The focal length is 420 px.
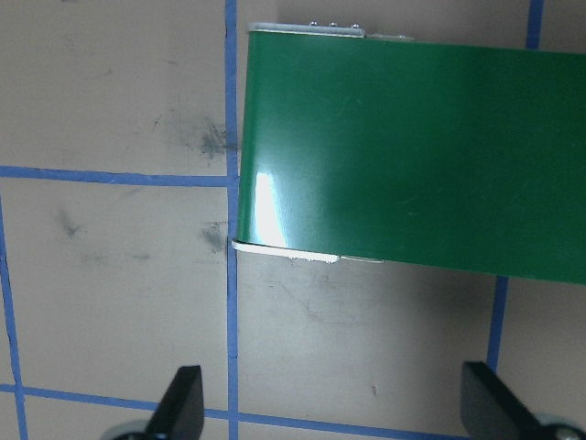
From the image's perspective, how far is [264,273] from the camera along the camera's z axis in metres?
0.396

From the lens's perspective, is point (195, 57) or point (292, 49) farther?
point (195, 57)

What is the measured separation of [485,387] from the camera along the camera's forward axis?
0.126m

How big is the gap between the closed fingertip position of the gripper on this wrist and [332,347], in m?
0.249

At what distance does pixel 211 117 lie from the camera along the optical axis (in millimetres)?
375

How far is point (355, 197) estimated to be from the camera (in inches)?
11.88

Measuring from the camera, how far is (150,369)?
432mm

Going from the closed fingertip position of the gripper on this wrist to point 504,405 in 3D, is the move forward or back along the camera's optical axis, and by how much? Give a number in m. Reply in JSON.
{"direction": "back", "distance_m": 0.044}

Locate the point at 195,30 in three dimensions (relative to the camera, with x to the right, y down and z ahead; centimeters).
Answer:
(-8.7, -16.1, 36.3)

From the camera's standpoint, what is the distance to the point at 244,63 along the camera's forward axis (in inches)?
14.26

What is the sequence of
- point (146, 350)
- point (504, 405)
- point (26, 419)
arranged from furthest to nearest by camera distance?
point (26, 419) → point (146, 350) → point (504, 405)

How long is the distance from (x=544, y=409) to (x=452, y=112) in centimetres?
29.2

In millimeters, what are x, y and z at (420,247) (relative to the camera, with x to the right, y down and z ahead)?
(88, 20, 301)

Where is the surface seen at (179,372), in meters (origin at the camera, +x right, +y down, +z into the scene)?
(-0.039, 0.051, 0.140)

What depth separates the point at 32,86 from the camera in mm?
392

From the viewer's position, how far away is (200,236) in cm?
39.7

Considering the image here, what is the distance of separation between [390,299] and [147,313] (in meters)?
0.237

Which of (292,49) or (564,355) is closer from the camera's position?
(292,49)

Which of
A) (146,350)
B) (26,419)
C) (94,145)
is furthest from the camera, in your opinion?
(26,419)

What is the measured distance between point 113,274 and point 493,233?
0.343m

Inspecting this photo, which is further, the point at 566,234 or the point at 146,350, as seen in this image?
the point at 146,350

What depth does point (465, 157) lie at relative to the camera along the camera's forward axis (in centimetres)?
28.9

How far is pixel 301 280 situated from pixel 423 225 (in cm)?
13.7

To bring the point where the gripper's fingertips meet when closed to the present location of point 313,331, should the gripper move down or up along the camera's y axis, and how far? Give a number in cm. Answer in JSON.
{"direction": "down", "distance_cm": 4.7}

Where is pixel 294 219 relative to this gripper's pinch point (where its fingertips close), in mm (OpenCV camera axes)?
(-14, -58, 149)

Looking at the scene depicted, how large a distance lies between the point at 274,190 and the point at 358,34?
120 mm

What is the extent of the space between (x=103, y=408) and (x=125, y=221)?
20.8 cm
